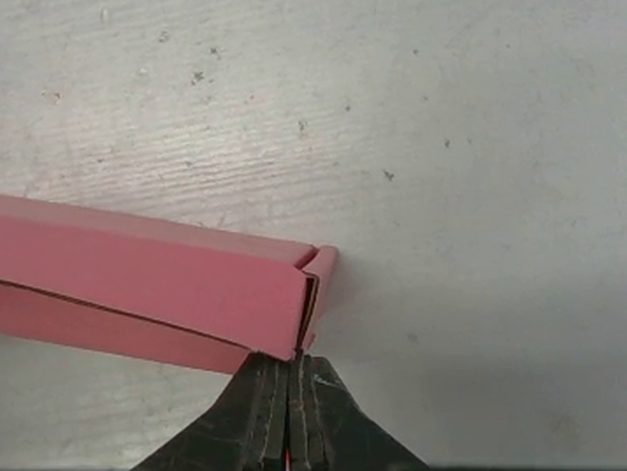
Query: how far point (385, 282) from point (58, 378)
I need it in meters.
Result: 0.114 m
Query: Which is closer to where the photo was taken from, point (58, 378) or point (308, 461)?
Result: point (308, 461)
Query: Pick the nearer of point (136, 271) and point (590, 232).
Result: point (136, 271)
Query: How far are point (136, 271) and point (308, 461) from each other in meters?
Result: 0.070 m
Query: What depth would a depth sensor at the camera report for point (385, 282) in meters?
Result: 0.222 m
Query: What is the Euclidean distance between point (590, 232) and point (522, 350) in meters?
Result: 0.042 m
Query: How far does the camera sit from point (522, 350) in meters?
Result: 0.219 m
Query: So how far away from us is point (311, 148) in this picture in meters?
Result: 0.225 m
